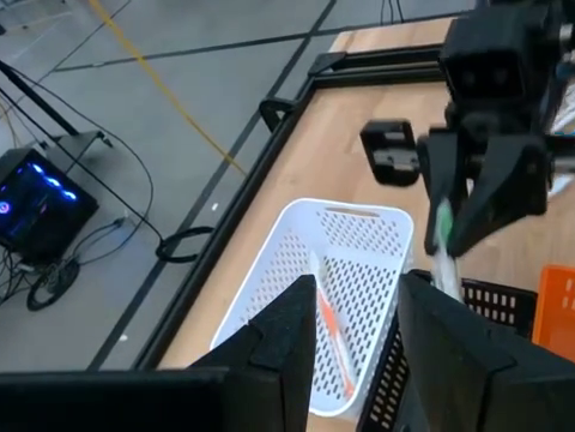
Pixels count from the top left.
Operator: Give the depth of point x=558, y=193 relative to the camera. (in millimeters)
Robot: About 392 millimeters.
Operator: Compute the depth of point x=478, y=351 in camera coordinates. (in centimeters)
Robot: The depth is 6.2 centimeters.
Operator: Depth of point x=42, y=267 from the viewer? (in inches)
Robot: Approximately 89.8 inches.
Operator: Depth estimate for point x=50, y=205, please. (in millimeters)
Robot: I'd estimate 2299 millimeters.
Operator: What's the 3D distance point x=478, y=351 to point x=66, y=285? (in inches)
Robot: roughly 94.1 inches
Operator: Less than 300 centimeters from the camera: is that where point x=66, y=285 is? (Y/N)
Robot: Y
